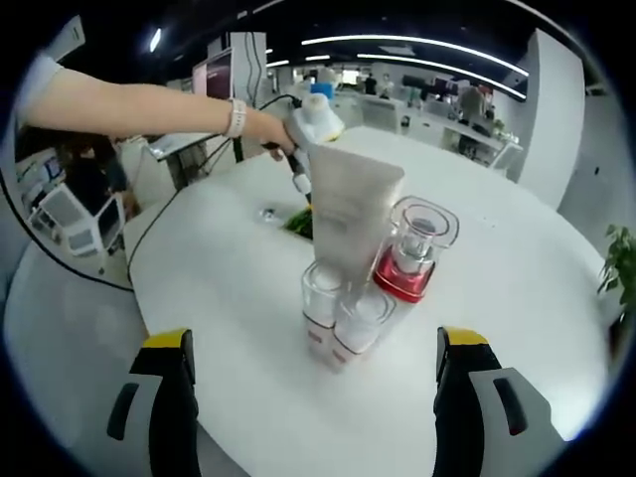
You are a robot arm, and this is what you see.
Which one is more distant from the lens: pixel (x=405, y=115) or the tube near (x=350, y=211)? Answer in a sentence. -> Between pixel (x=405, y=115) and the tube near (x=350, y=211), the greater distance from the camera belongs to pixel (x=405, y=115).
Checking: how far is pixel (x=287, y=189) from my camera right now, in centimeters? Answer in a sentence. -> The z-distance from the camera to pixel (x=287, y=189) is 46.6 cm.
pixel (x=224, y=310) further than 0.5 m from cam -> No
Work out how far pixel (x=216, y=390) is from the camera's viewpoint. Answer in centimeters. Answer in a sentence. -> Measured from the camera, pixel (x=216, y=390) is 16.2 cm away.
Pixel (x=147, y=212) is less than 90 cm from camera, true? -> Yes
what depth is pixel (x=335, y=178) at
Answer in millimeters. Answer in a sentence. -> From the viewpoint of this photo, pixel (x=335, y=178) is 120 mm away.
